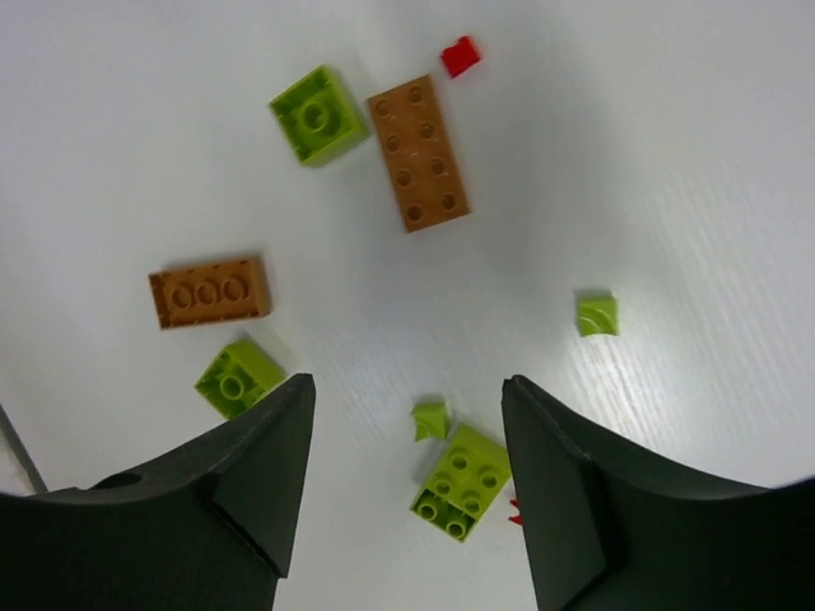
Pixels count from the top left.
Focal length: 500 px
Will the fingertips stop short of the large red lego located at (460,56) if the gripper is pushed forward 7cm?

yes

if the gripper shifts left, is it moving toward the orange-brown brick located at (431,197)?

no

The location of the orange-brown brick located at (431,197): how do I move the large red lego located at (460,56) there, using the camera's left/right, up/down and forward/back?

left: 1.2cm, down: 5.9cm, forward: 1.2cm

